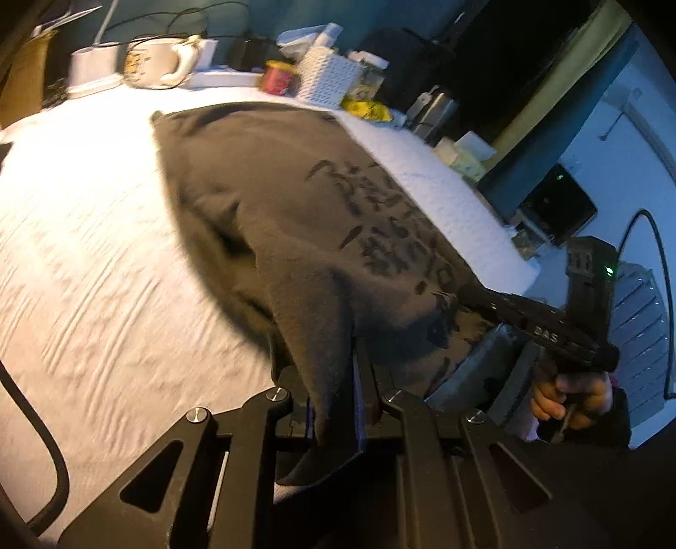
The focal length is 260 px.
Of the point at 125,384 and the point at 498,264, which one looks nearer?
the point at 125,384

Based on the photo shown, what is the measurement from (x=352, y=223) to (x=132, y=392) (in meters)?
0.178

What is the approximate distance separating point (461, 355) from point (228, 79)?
49.8 cm

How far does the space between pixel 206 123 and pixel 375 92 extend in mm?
401

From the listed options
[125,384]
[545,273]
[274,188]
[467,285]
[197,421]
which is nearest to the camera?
[197,421]

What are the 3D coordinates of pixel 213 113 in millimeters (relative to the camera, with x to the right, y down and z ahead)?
(-123, -166, 201)

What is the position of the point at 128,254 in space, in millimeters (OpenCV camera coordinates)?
(-125, -15, 119)

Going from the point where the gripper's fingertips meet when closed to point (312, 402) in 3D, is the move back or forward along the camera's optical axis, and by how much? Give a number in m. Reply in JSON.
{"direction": "back", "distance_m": 0.048}

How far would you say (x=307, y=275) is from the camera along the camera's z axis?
0.408ft

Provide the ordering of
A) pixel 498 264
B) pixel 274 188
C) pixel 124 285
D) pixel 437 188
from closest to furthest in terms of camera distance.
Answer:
pixel 124 285 < pixel 274 188 < pixel 498 264 < pixel 437 188

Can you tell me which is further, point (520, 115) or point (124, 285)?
point (520, 115)

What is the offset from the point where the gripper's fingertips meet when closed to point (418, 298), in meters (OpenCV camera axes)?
(0.059, -0.021, 0.048)

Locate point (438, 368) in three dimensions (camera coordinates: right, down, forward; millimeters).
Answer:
(70, 61, 160)

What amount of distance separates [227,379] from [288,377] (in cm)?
4.5

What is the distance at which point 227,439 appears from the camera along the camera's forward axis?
6.3 cm

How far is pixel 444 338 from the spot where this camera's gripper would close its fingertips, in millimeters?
93

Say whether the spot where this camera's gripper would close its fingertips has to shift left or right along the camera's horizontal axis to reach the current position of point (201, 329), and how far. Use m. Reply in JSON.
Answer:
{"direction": "left", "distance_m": 0.071}

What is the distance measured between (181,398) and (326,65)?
1.620 feet

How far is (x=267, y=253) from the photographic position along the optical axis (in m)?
0.128

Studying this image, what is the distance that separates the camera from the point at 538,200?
1.244 metres

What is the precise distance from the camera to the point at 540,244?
3.873 ft

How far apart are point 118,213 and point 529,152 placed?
1.241 metres

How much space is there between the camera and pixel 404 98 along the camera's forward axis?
0.615 metres

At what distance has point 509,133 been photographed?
70.5cm

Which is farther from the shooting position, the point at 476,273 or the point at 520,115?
the point at 520,115

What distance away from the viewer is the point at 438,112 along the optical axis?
1.730ft

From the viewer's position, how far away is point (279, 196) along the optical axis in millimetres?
170
